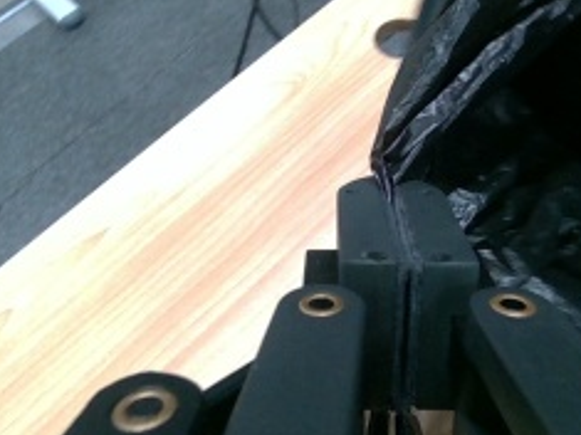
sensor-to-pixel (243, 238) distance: 17.0 in
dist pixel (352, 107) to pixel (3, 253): 40.3 in
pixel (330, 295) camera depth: 3.2 in
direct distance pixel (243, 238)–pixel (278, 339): 14.3 in
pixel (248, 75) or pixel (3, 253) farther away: pixel (3, 253)
